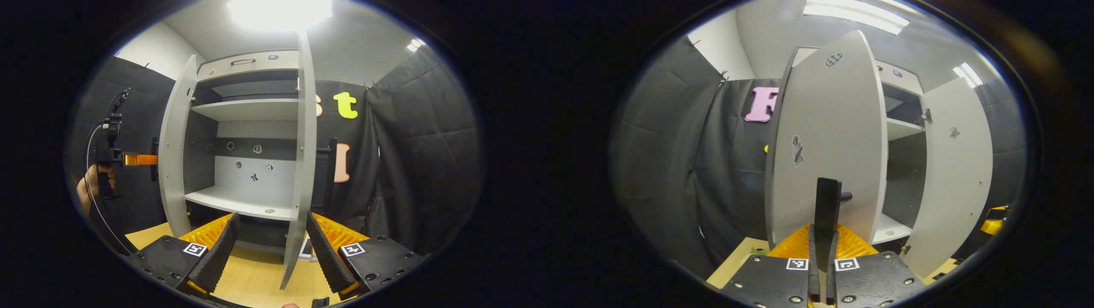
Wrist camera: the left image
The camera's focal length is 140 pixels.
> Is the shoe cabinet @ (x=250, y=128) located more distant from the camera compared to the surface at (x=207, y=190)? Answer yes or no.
yes
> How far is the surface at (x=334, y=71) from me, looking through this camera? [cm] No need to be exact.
roughly 100 centimetres
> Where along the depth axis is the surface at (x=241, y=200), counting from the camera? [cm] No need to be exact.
roughly 59 centimetres
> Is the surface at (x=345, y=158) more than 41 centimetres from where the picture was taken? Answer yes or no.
yes
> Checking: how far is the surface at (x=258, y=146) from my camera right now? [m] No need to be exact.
roughly 0.77 metres
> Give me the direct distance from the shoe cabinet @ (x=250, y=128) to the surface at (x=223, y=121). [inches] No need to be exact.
roughly 8 inches
